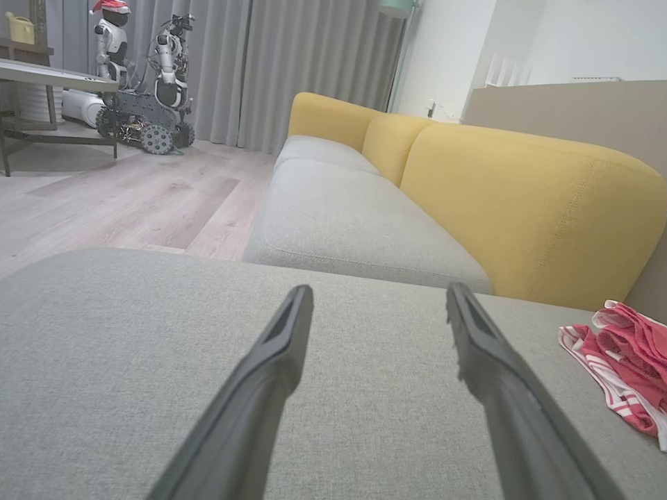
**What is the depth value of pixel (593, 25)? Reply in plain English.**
By my estimate, pixel (593, 25) is 1.29m from the camera.

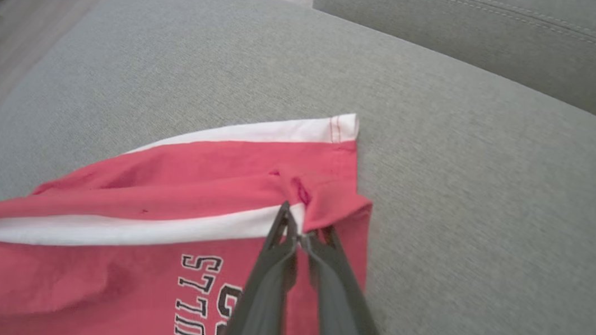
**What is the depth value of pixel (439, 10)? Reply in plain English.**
By my estimate, pixel (439, 10) is 0.30m from the camera.

